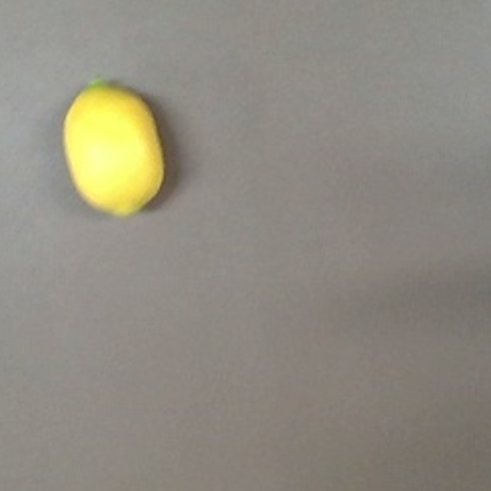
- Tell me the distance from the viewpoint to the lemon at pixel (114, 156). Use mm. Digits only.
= 497
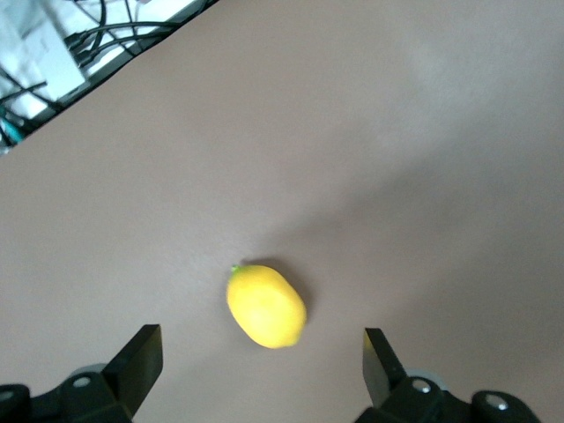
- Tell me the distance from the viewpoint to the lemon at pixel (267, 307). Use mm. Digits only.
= 310
